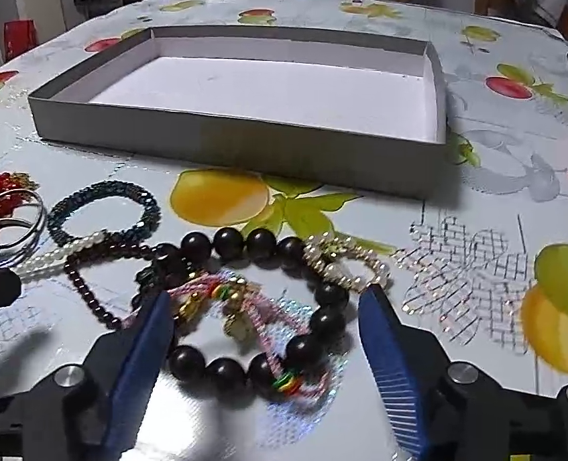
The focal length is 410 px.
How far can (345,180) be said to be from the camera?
228 millimetres

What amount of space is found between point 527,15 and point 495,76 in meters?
0.89

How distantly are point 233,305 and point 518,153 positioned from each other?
23.6 centimetres

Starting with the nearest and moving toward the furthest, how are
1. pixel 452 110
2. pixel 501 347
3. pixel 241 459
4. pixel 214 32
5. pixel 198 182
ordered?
pixel 241 459 → pixel 501 347 → pixel 198 182 → pixel 452 110 → pixel 214 32

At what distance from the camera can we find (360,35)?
0.34 m

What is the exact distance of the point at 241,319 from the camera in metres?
0.15

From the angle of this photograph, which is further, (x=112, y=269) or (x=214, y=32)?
(x=214, y=32)

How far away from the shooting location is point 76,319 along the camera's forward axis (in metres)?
0.16

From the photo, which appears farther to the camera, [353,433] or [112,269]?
[112,269]

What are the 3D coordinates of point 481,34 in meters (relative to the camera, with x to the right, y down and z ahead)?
(0.293, -0.278, 0.504)

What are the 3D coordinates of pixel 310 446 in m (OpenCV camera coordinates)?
(0.010, 0.073, 0.126)

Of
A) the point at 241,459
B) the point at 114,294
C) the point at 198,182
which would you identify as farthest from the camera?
the point at 198,182

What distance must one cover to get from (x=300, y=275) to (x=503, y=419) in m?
0.13

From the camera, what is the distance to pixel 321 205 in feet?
0.73

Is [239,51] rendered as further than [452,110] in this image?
Yes

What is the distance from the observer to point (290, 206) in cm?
22.1

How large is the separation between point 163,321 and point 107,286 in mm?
83

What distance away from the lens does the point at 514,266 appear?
0.604ft

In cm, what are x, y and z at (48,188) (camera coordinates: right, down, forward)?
(-15.2, -2.5, 23.5)

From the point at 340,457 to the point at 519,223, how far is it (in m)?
0.16

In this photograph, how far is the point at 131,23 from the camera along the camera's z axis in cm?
54.7

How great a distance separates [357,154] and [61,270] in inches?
6.45

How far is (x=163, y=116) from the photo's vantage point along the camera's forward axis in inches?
9.08
